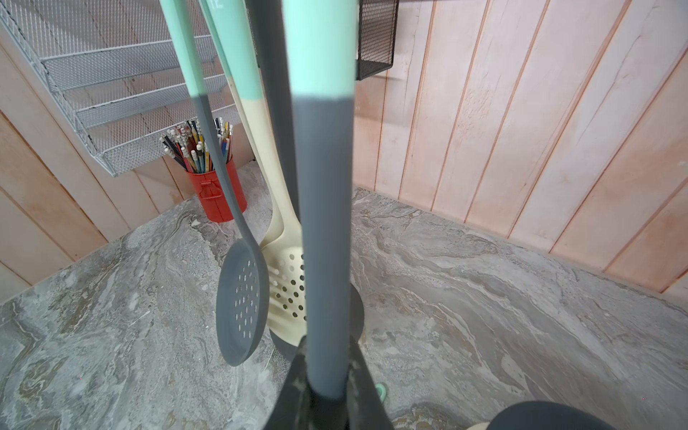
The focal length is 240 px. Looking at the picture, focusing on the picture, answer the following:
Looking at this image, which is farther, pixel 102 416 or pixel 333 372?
pixel 102 416

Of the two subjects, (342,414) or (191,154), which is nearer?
(342,414)

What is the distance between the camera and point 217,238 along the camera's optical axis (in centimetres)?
49.4

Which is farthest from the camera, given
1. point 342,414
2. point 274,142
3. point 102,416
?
point 102,416

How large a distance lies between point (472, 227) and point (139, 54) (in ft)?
2.336

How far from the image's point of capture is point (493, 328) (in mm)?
330

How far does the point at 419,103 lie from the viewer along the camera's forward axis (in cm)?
46.6

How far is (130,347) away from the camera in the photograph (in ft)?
1.119

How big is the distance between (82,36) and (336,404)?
2.089 feet

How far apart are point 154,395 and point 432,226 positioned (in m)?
0.497

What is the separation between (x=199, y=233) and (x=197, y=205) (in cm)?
9.9

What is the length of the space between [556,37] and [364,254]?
15.56 inches

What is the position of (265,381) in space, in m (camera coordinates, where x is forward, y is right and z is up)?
(0.301, -0.081, -0.198)

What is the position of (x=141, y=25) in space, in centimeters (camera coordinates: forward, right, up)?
(46.5, -36.5, 33.7)

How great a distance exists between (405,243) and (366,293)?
12.9 centimetres

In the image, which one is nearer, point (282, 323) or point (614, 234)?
point (282, 323)

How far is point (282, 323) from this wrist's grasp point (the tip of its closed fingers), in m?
0.168

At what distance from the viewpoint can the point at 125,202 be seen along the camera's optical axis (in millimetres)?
558

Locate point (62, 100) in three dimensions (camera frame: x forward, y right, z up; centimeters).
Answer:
(39.2, -43.7, 17.1)

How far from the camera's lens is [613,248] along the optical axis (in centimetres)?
38.0

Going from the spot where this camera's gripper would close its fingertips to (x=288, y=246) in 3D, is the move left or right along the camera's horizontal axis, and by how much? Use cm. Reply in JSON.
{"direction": "left", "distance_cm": 4.1}

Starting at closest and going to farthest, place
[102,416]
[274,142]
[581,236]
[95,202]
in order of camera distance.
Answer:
[274,142] < [102,416] < [581,236] < [95,202]

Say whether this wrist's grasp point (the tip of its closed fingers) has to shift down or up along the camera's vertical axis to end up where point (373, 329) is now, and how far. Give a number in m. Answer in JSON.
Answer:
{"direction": "down", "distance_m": 0.104}

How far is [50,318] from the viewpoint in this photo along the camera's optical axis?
0.383 m

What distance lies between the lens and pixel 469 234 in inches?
18.05

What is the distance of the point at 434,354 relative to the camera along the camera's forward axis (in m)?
0.312

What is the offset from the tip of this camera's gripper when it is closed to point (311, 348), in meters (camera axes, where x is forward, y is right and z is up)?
(-0.030, -0.006, 0.016)
